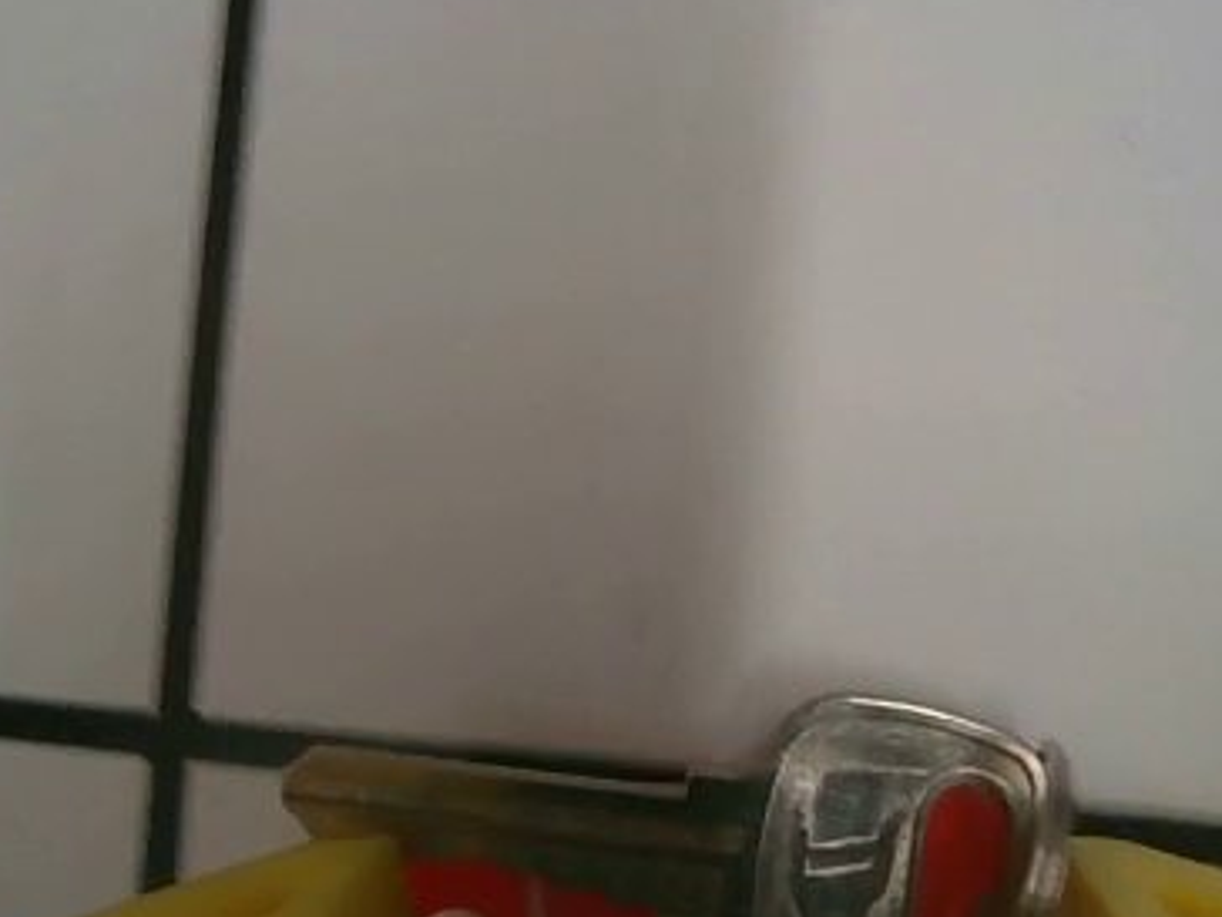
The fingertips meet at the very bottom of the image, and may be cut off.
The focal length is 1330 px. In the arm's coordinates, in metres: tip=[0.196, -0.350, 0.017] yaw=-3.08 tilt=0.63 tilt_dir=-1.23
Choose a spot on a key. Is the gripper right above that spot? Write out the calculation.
Key: pixel (797, 854)
Spot straight below the gripper: (726, 899)
Offset right in the picture ≈ 0.005 m
Offset up in the picture ≈ 0.003 m
Picture right, in the arm's axes = (cos(yaw), sin(yaw)) = (cos(-3.08), sin(-3.08)) = (-0.998, -0.062)
Picture up, in the arm's axes = (-sin(yaw), cos(yaw)) = (0.062, -0.998)
Move = offset right · picture right + offset up · picture up = 0.005 · (-0.998, -0.062) + 0.003 · (0.062, -0.998) = (-0.005, -0.003) m
Target = tip + move = (0.196, -0.350) + (-0.005, -0.003) = (0.191, -0.353) m
Length of the move = √((-0.005)² + (-0.003)²) = 0.006 m
Lined up (within 0.02 m)? 0.006 < 0.02, so yes
